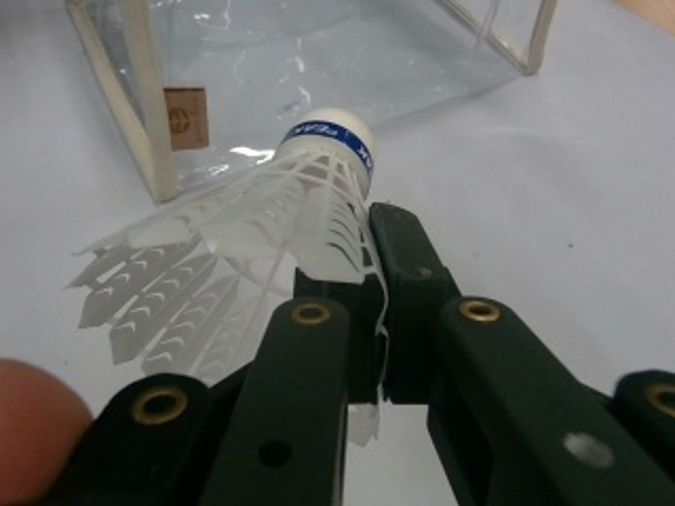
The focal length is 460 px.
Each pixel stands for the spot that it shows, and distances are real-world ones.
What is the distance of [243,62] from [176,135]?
4.49 inches

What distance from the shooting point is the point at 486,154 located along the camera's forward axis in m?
0.256

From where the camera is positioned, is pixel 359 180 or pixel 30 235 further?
pixel 30 235

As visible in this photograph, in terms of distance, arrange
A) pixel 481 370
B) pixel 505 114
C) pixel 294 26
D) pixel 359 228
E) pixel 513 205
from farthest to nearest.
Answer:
1. pixel 294 26
2. pixel 505 114
3. pixel 513 205
4. pixel 359 228
5. pixel 481 370

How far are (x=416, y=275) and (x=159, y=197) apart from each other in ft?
0.581

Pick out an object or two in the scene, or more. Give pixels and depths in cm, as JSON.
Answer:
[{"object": "small brown label", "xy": [182, 117], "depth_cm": 20.3}]

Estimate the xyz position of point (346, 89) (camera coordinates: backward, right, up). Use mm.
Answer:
(-283, 6, 101)

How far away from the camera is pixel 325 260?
0.093m

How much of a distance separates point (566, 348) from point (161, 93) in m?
0.201

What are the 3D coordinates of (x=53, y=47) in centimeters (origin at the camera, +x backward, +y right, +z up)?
(-29.7, -18.7, 13.5)

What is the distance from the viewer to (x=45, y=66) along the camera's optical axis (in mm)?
287

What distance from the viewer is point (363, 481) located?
0.539 ft

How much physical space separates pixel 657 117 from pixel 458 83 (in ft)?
0.395

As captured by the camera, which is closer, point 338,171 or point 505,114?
point 338,171

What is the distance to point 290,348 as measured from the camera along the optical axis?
0.222 ft

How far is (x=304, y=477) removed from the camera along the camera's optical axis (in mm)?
47

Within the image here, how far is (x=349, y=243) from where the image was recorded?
0.099m

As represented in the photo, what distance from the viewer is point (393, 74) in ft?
0.961
